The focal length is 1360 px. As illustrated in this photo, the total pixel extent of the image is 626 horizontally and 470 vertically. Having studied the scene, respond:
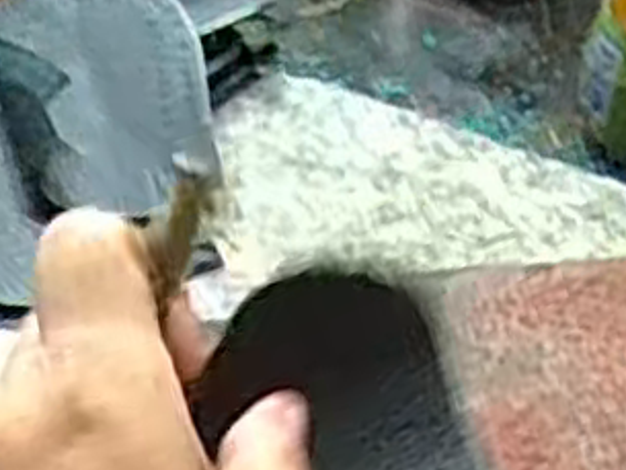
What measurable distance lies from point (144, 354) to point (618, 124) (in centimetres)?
29.5

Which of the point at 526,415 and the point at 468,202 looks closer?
the point at 526,415

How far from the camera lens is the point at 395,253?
1.468ft

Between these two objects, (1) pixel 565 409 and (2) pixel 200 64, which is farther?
(2) pixel 200 64

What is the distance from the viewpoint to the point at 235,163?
1.599 ft

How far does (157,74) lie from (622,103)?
0.171 meters

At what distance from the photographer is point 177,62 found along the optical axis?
1.622ft

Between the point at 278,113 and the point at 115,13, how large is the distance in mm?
69

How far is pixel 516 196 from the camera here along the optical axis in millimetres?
477

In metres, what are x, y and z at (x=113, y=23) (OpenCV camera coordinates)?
(-0.072, -0.077, 0.501)

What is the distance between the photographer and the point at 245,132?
501 mm

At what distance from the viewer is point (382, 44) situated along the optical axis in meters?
0.594

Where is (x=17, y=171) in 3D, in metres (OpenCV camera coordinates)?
(-0.094, -0.020, 0.441)

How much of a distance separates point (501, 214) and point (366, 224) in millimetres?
48

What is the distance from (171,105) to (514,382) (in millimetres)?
172

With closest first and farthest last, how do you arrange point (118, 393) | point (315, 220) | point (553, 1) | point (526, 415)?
point (118, 393) < point (526, 415) < point (315, 220) < point (553, 1)

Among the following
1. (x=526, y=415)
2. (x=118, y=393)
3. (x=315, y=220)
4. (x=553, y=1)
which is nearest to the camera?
(x=118, y=393)

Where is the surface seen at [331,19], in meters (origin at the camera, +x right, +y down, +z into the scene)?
(0.008, -0.095, 0.604)

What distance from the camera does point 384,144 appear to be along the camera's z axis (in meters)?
0.496

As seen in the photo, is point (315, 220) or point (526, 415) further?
point (315, 220)

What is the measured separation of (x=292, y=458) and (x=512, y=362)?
0.111m

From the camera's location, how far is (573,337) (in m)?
0.389

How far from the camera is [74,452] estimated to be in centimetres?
24.4
